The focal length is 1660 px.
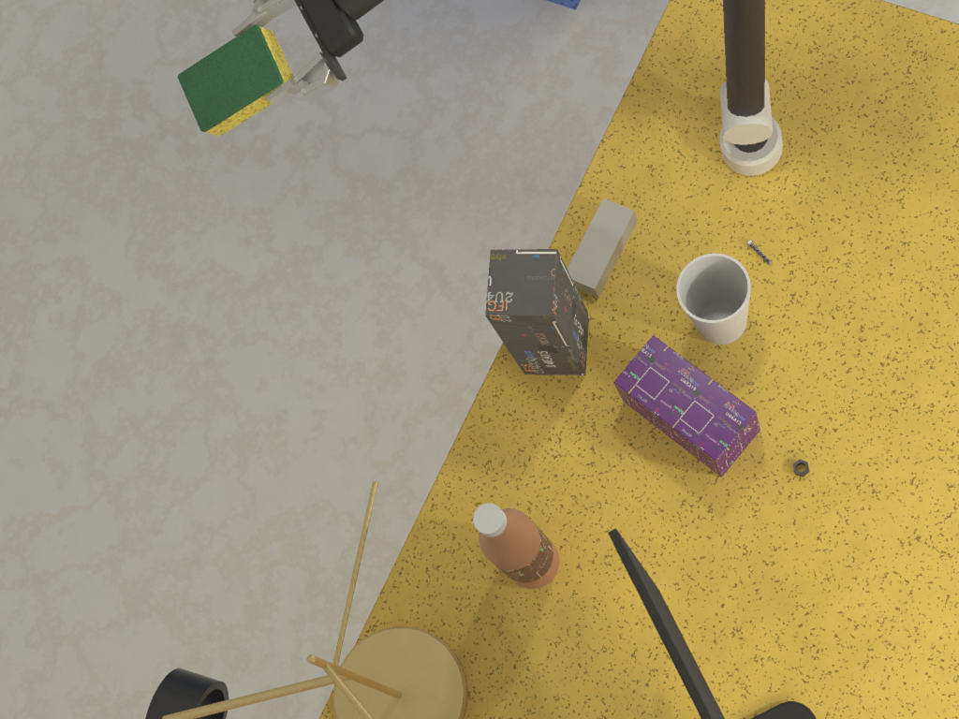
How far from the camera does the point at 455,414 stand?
266.3cm

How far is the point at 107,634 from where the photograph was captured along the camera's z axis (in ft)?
8.798

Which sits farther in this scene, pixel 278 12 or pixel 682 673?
pixel 278 12

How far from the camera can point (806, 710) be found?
171.0 centimetres

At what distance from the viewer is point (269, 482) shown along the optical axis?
2.698 meters

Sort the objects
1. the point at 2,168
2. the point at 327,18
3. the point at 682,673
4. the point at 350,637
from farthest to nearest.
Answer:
the point at 2,168 > the point at 350,637 > the point at 327,18 > the point at 682,673

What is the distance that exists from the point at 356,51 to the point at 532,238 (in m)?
0.487

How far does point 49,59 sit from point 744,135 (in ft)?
5.437

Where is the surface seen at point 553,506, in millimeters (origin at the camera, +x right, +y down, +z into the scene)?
(82, 163, 1843)

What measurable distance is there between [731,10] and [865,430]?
1.611 ft

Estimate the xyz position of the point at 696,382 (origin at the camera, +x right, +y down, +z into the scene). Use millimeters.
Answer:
(230, 24, 1769)

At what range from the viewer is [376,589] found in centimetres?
260.6

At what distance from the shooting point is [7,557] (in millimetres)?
2761

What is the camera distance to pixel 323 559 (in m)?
2.639

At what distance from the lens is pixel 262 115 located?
2.906 metres

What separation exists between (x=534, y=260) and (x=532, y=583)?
1.160ft

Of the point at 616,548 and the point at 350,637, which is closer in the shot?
the point at 616,548

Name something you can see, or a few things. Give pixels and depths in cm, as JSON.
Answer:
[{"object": "bottle", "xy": [516, 546], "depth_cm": 167.0}]
